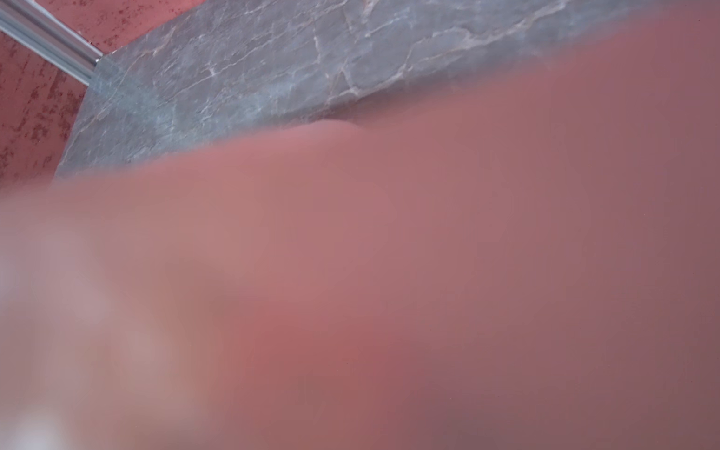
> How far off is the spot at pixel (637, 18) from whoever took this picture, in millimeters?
134
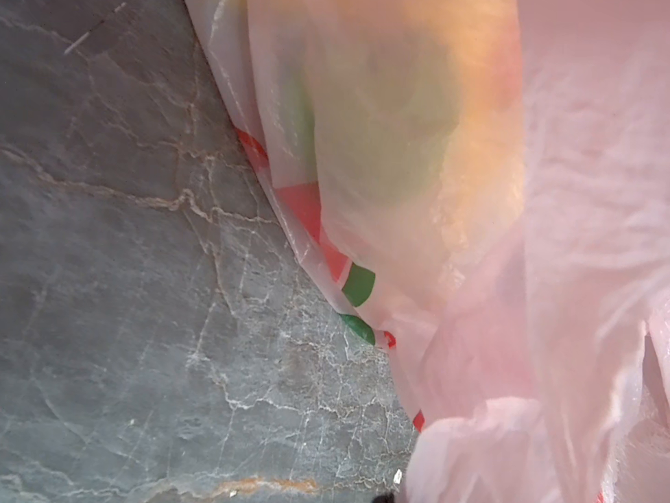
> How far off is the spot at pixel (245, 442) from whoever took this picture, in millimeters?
192
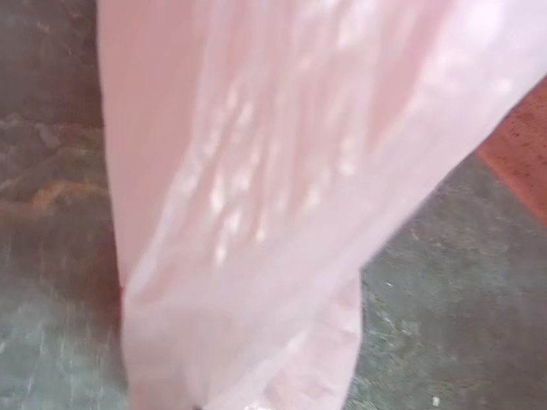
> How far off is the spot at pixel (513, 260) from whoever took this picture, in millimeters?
596
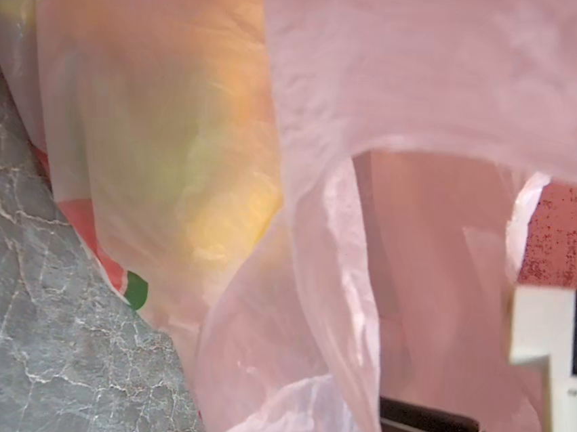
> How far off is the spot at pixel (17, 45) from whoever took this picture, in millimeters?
182
